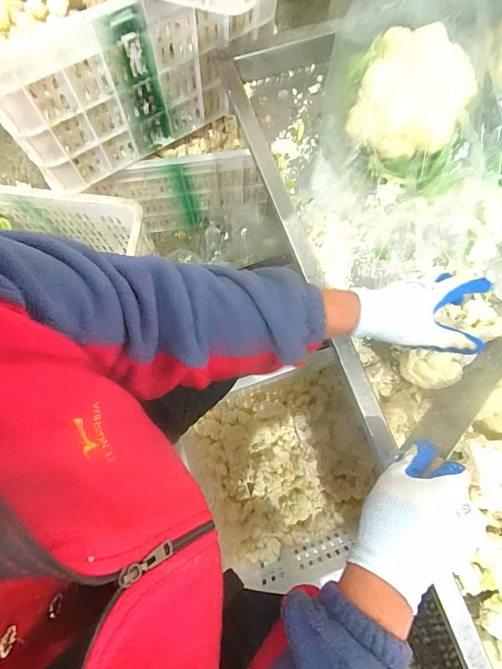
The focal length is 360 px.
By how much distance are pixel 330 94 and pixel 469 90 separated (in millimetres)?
211

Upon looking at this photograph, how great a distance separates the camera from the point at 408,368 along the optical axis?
1.470 feet

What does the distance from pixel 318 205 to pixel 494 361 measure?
1.102ft

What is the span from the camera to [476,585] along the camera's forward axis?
1.411 feet

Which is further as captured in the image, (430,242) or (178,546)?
(430,242)

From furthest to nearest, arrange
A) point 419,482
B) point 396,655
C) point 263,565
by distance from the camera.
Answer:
point 263,565
point 419,482
point 396,655

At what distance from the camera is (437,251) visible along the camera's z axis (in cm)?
56.6

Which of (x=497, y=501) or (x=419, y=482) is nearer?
(x=419, y=482)

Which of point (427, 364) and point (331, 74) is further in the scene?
point (331, 74)

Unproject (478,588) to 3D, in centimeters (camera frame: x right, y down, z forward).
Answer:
(27.3, 30.5, 43.0)

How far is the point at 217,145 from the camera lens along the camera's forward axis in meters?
0.83

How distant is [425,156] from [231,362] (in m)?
0.46

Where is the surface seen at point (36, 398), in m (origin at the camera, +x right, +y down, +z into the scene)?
(-0.119, 0.036, 0.199)

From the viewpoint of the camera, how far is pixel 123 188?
82.6 centimetres

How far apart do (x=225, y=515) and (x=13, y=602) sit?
585 millimetres

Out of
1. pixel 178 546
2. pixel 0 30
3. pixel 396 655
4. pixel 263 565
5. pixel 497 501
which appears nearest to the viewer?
pixel 178 546

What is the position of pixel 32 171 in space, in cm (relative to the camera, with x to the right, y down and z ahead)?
(-68.2, -51.1, 111.7)

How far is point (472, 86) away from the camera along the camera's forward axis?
1.725 feet

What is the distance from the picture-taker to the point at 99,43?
532mm

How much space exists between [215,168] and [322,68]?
11.17 inches

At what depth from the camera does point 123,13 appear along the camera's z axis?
50.7 centimetres

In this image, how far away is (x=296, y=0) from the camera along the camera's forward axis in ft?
4.21

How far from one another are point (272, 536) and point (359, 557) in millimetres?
481
